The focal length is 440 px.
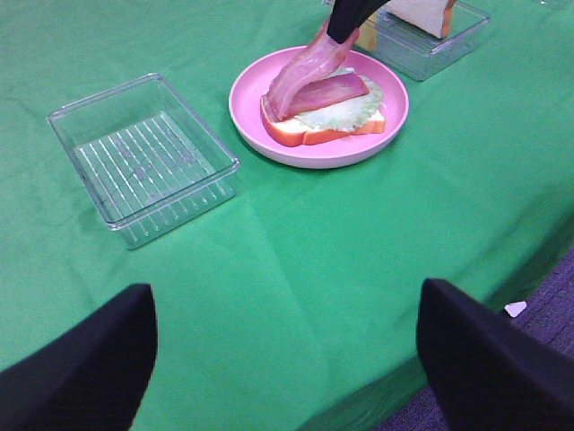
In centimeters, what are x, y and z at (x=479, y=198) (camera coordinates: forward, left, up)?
(46.0, -20.1, -0.3)

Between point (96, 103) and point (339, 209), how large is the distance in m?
0.30

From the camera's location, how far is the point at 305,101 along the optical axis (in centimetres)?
51.7

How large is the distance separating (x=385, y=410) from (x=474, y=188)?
24.0 cm

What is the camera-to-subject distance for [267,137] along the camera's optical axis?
516 millimetres

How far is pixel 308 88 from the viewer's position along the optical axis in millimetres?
532

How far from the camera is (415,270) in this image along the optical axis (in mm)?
407

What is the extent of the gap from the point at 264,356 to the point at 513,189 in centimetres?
31.1

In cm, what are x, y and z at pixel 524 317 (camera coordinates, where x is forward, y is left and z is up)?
(115.4, -61.7, -31.4)

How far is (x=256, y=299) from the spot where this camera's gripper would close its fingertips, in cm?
27.7

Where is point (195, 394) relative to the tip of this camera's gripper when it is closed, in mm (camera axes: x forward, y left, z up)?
(220, 68, -120)

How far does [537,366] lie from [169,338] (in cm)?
33.7

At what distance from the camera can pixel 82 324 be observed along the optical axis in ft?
0.31

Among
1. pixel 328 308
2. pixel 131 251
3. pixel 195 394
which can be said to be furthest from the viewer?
pixel 131 251

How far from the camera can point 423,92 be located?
0.57m

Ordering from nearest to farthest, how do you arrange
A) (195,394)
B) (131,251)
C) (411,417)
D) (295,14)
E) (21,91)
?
(195,394) < (131,251) < (21,91) < (295,14) < (411,417)

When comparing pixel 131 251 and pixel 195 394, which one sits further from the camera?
pixel 131 251

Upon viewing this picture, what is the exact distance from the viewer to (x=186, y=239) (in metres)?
0.43

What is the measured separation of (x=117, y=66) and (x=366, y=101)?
0.35m

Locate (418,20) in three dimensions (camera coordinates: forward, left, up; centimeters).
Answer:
(66.0, -19.7, 26.0)

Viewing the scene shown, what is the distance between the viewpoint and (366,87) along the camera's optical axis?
0.54 metres

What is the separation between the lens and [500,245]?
427 mm

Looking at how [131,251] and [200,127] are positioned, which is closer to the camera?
[131,251]

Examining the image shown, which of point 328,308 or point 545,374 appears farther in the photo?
point 328,308

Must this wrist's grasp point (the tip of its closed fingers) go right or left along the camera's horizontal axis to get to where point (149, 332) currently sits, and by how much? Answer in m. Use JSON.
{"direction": "left", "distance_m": 0.035}

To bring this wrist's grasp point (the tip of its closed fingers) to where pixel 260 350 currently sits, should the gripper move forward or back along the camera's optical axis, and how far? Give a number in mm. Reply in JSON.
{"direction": "forward", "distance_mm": 240}

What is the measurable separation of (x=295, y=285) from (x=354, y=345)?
0.07 meters
